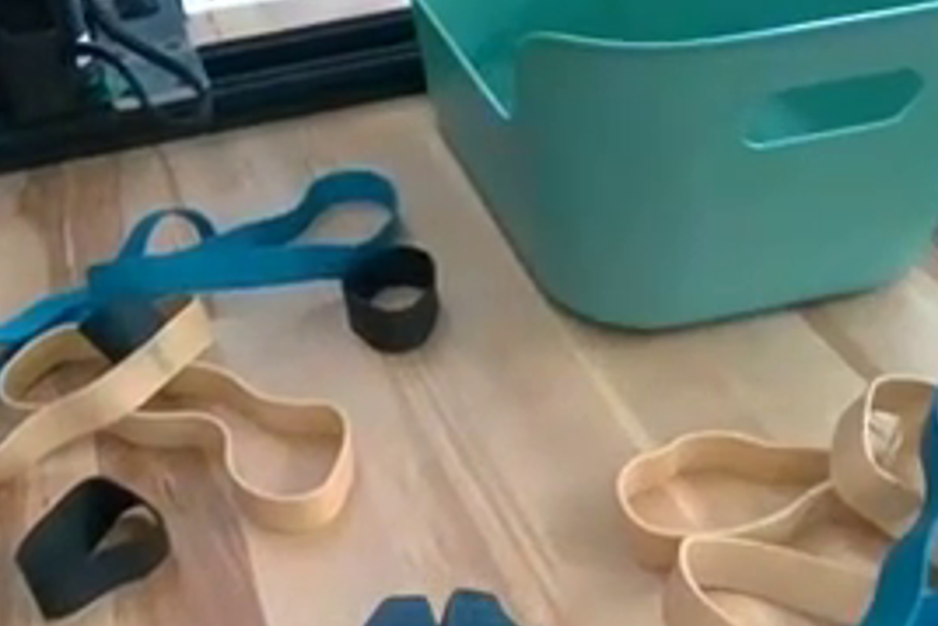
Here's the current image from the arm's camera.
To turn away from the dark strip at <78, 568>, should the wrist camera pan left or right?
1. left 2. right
2
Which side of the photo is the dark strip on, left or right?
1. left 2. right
1
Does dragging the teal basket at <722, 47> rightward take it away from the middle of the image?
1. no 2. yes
2
